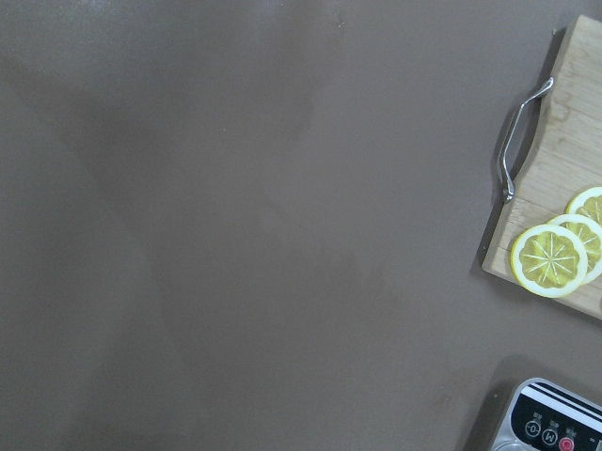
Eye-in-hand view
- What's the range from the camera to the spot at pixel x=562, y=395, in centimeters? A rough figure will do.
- 34 centimeters.
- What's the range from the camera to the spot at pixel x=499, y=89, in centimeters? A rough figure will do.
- 38 centimeters.
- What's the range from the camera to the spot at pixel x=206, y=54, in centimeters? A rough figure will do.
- 38 centimeters.
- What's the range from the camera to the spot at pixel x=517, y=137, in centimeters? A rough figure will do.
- 38 centimeters.
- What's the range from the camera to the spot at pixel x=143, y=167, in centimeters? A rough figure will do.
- 36 centimeters.
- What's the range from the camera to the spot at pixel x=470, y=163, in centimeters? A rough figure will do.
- 38 centimeters.
